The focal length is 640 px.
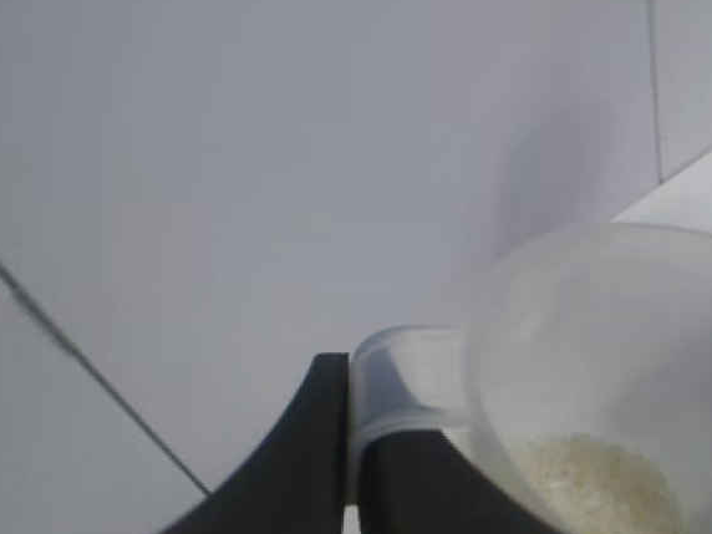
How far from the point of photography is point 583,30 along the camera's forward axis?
38.4 cm

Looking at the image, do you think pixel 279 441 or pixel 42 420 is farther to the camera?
pixel 42 420

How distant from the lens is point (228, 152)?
319 mm

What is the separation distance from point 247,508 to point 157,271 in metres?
0.275

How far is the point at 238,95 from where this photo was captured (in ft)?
1.010

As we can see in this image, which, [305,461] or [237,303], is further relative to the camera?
[237,303]

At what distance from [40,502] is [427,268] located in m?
0.259

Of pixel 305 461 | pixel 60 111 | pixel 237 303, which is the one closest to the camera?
pixel 305 461

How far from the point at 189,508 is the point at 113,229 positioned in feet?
0.646

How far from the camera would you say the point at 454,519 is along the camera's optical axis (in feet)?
0.226

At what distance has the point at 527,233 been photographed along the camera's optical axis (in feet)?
1.457

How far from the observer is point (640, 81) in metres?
0.425

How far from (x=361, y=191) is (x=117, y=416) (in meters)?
0.183

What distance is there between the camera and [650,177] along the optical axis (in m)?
0.475

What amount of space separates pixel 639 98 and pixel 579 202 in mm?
78

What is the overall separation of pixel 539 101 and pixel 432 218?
0.097 meters

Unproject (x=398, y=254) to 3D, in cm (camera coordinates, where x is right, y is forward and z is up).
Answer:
(2.7, 40.0, 0.8)

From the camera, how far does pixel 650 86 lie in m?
0.433

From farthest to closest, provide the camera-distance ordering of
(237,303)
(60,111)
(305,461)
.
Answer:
(237,303) → (60,111) → (305,461)

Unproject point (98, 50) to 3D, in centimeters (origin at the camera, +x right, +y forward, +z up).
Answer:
(-10.9, 27.3, 9.2)

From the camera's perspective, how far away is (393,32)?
0.329 meters

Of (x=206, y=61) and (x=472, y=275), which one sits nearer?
(x=206, y=61)

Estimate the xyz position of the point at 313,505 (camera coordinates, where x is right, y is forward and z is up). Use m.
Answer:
(-0.005, 0.072, -0.026)
